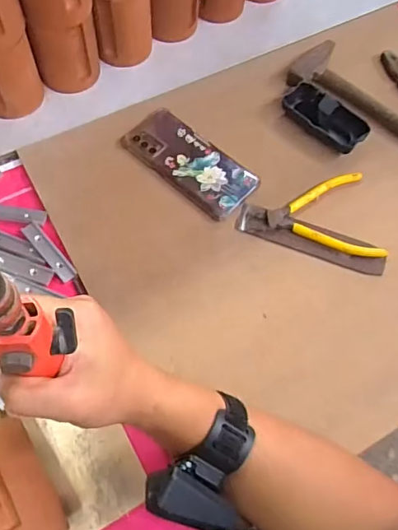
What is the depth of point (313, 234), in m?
0.55
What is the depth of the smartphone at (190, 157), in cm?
58.6
